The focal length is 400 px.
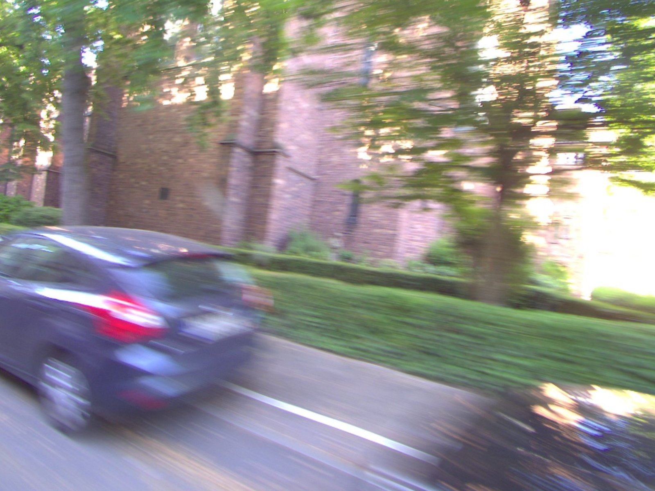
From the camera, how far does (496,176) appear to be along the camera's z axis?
21.7 ft

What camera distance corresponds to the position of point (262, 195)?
52.9 feet

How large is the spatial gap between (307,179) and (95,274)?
692 inches

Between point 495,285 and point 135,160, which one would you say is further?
point 135,160

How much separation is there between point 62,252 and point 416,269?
13993 mm

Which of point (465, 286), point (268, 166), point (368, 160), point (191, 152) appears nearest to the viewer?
point (368, 160)

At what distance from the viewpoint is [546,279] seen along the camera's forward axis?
61.9 feet

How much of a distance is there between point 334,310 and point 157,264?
2.90m

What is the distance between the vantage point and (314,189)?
20.7 meters

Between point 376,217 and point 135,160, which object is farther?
point 135,160

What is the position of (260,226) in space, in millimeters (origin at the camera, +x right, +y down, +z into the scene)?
(-2667, -752, 16079)

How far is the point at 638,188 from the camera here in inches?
281

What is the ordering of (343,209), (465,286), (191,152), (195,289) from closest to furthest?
1. (195,289)
2. (465,286)
3. (191,152)
4. (343,209)

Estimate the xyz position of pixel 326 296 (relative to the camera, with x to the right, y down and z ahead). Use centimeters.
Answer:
(-1, 68, 562)

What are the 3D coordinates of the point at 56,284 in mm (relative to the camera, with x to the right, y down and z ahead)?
(-2163, 300, 3123)

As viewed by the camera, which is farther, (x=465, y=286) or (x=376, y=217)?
(x=376, y=217)

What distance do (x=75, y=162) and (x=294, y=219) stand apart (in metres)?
10.8

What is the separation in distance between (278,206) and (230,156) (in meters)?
2.64

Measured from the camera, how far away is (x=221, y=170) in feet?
51.5

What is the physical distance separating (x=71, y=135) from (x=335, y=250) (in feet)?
33.8

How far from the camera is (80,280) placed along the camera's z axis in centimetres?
305

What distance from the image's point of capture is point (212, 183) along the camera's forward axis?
17.5m

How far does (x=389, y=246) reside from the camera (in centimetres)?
1853
